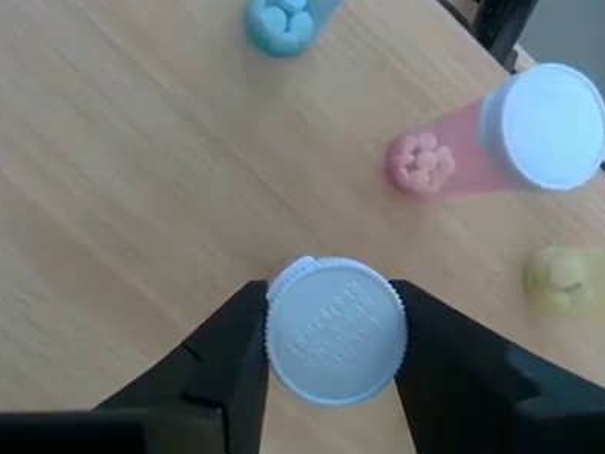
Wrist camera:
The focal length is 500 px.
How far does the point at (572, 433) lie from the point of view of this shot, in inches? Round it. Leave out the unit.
2
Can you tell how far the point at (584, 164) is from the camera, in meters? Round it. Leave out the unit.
0.10
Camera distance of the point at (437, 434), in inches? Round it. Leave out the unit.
3
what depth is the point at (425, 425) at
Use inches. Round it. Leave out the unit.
3
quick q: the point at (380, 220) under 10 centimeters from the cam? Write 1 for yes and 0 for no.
0
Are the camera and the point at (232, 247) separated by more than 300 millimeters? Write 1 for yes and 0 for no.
0
